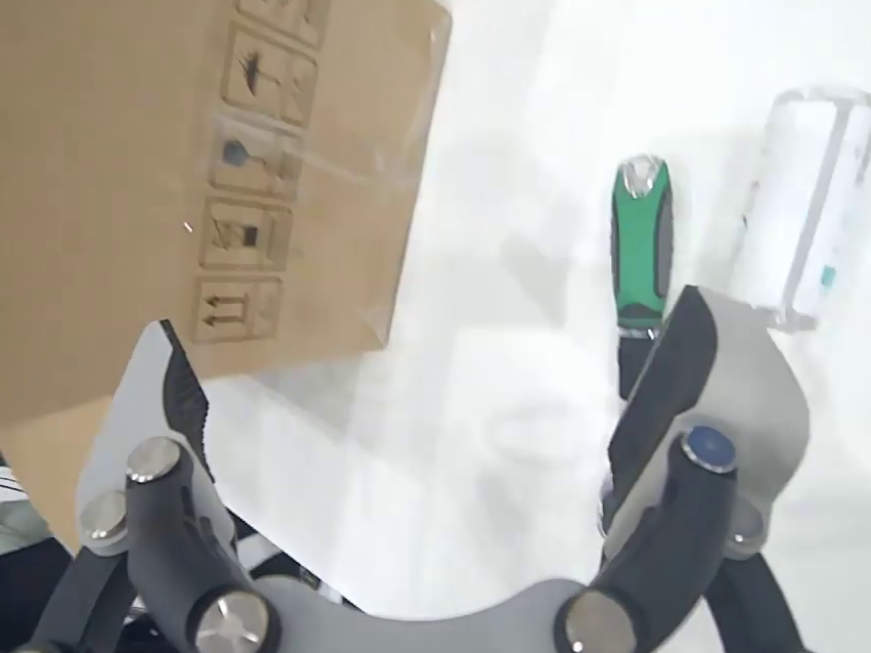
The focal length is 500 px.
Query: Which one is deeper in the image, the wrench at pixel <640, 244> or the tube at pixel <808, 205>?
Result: The wrench, by depth.
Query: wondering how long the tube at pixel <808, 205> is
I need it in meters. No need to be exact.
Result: That's around 0.10 meters.
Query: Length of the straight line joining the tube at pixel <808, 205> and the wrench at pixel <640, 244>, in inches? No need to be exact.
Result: Around 3 inches.
